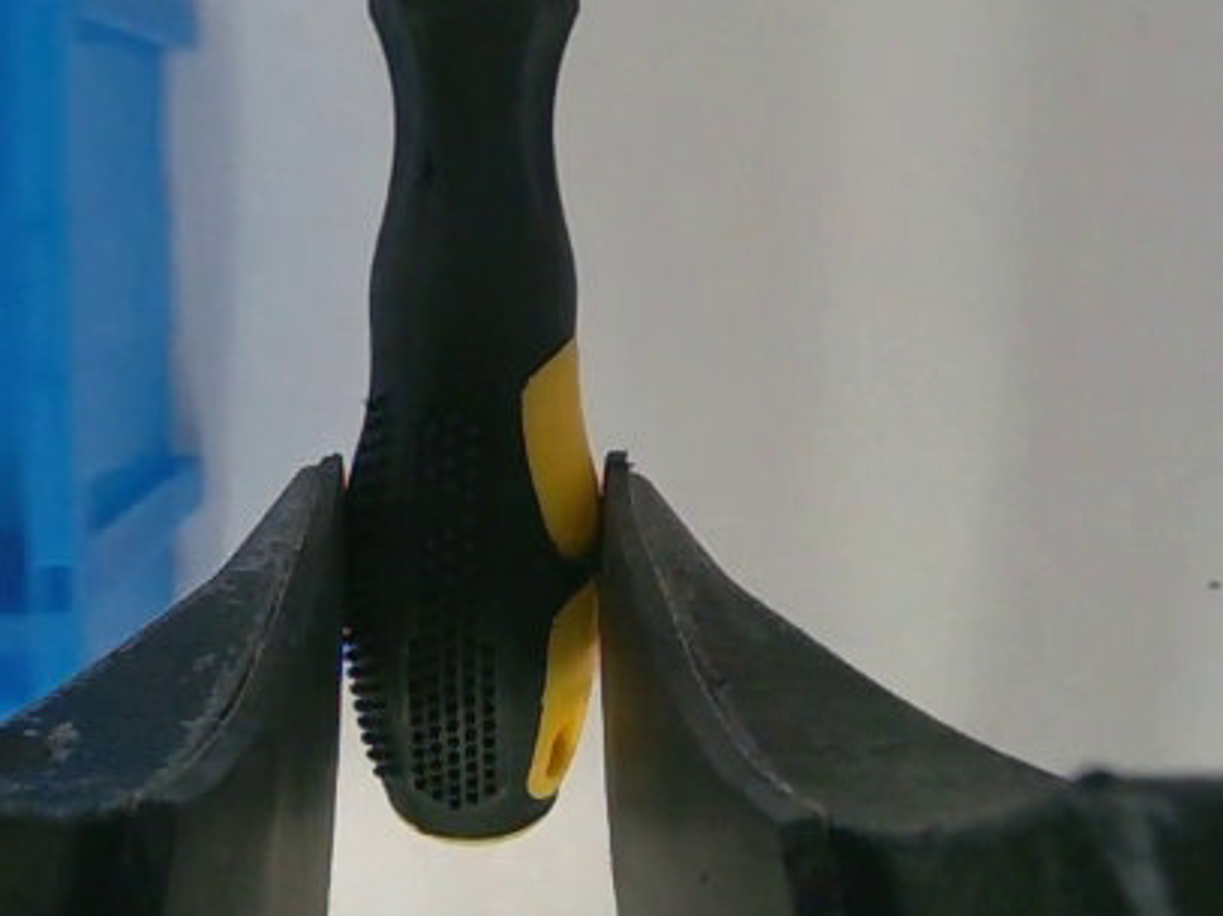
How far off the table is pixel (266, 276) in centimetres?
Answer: ~0.0 cm
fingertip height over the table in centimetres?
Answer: ~24.0 cm
